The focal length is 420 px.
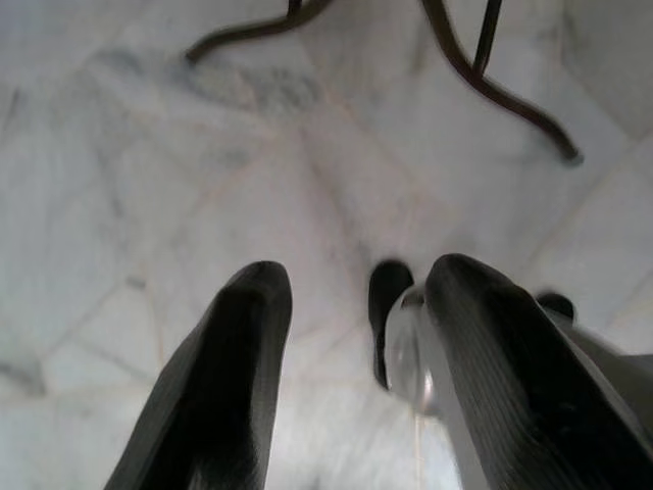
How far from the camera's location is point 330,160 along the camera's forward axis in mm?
683

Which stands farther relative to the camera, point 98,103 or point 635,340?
point 98,103

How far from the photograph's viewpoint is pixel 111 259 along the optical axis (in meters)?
0.693

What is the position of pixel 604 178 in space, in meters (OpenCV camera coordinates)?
(0.440, -0.106, 0.662)

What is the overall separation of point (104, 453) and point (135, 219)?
15.14 inches

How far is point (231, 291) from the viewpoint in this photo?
78mm

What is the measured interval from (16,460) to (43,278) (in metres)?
0.300

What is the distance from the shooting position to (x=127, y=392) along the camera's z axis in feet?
2.221

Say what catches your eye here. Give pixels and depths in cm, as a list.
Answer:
- pale tiled floor (153,153): 70.2 cm

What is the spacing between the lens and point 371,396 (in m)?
0.649

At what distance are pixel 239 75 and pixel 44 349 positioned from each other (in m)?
0.563

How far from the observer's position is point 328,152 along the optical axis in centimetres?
68.4

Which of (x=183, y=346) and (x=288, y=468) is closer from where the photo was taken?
(x=183, y=346)

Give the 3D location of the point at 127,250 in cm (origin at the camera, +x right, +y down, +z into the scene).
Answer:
(-33.8, 1.0, 69.2)

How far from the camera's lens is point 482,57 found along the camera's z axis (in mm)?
549

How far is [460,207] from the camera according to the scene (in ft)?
2.188

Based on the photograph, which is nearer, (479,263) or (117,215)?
(479,263)

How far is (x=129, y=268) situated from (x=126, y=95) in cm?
30.4
